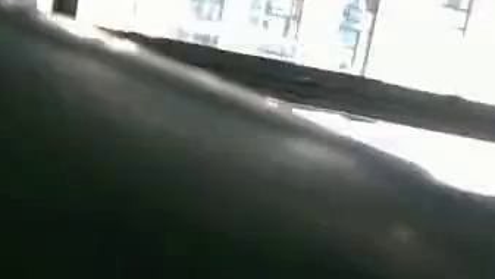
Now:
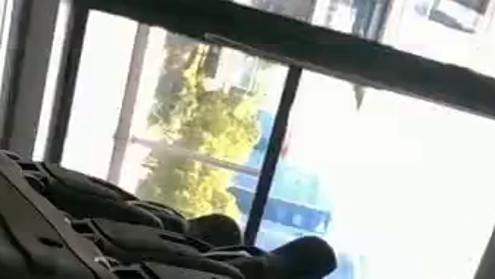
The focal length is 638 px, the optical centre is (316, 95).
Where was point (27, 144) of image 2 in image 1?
hidden
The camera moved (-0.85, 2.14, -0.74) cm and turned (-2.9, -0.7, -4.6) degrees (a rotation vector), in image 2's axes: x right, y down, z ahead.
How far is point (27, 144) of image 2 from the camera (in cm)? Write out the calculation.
Match in image 1: hidden, so can't triangulate
Estimated depth ~ 272.2 cm
